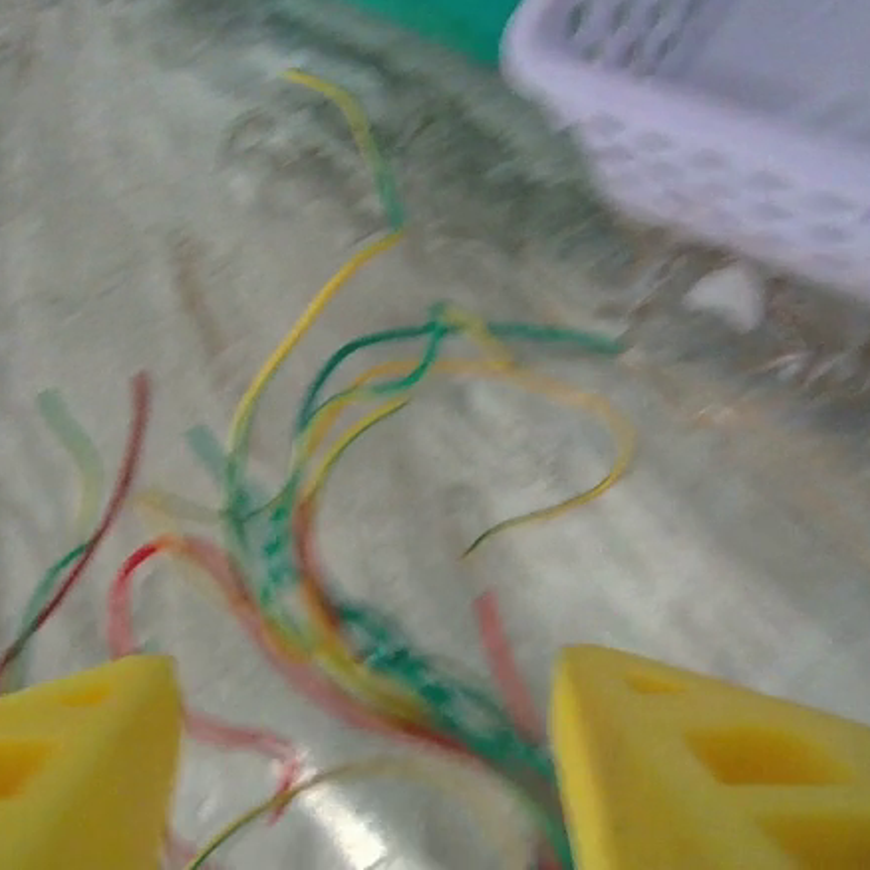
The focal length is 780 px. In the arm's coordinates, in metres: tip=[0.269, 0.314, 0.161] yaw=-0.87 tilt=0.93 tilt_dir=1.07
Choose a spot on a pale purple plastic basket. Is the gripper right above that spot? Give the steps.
Pale purple plastic basket: at (767, 84)
Where the gripper would land: (593, 706)
Offset right in the image ≈ 0.079 m
Offset up in the image ≈ 0.176 m
Image right, in the arm's axes = (cos(yaw), sin(yaw)) = (cos(-0.87), sin(-0.87)) = (0.645, -0.764)
Image up, in the arm's axes = (-sin(yaw), cos(yaw)) = (0.764, 0.645)
Move = offset right * image right + offset up * image up = 0.079 * (0.645, -0.764) + 0.176 * (0.764, 0.645) = (0.185, 0.053) m
New position = tip + move = (0.269, 0.314) + (0.185, 0.053) = (0.454, 0.367) m
Length of the move = sqrt(0.185^2 + 0.053^2) = 0.192 m
Lined up (within 0.02 m)? 0.192 >= 0.02, so no
